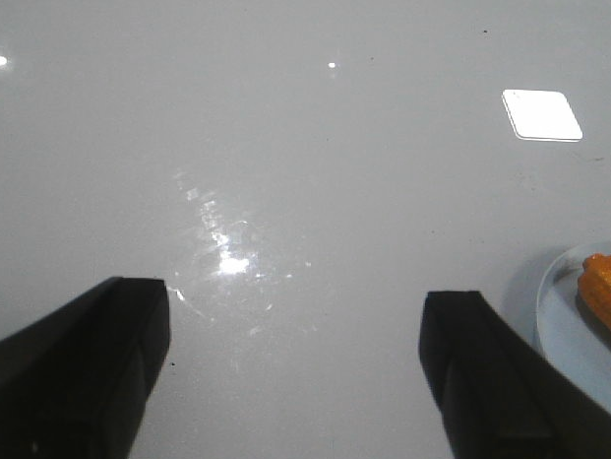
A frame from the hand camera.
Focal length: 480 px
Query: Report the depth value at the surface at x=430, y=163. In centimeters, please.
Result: 46.5 cm
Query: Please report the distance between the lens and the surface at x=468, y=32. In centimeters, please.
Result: 59.5 cm
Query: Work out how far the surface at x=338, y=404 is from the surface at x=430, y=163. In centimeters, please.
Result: 24.5 cm
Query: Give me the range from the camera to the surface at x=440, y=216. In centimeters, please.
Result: 43.0 cm
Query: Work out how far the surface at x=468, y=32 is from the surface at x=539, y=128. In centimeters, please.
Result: 17.2 cm
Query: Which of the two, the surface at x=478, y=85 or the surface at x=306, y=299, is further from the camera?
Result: the surface at x=478, y=85
